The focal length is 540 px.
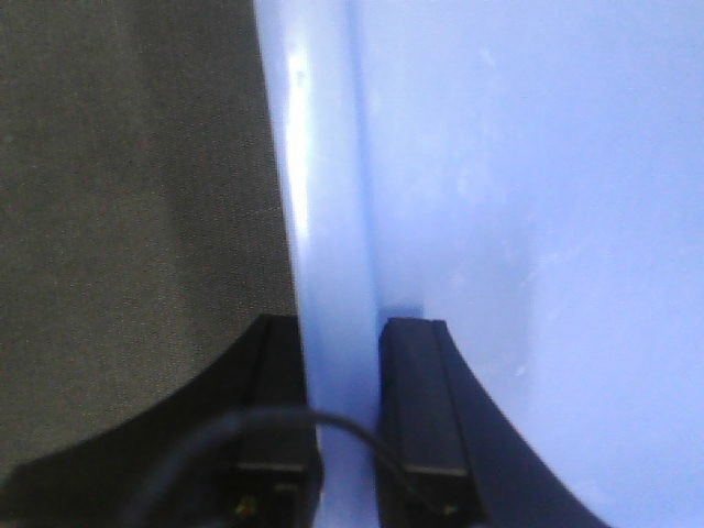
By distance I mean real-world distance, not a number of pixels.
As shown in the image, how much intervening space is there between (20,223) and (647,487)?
28.4cm

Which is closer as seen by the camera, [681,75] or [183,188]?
[681,75]

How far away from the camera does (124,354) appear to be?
279 mm

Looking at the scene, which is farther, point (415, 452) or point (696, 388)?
point (696, 388)

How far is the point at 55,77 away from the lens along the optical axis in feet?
0.876

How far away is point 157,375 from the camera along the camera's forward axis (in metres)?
0.281

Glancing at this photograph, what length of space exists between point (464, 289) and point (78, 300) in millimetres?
209

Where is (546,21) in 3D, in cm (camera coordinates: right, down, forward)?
(5.0, -5.2, 13.1)

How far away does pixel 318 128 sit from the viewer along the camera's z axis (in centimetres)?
10.9

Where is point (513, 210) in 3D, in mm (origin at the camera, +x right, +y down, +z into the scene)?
(45, -7, 141)

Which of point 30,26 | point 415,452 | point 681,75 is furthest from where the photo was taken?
point 30,26

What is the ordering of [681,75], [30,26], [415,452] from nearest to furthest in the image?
1. [415,452]
2. [681,75]
3. [30,26]

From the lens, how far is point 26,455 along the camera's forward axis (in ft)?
0.923

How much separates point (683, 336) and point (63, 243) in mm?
263

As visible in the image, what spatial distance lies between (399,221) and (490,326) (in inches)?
1.52

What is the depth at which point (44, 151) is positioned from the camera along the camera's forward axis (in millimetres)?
271

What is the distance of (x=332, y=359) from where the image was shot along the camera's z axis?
0.321 ft

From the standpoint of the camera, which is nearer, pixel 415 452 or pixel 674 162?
pixel 415 452

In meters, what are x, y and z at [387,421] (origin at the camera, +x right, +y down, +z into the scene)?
(0.007, 0.028, 0.082)

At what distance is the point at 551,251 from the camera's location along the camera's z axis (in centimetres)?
14.4

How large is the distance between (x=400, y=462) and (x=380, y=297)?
0.245ft

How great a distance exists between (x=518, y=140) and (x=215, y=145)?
16.9 cm

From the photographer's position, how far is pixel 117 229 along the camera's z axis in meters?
0.274
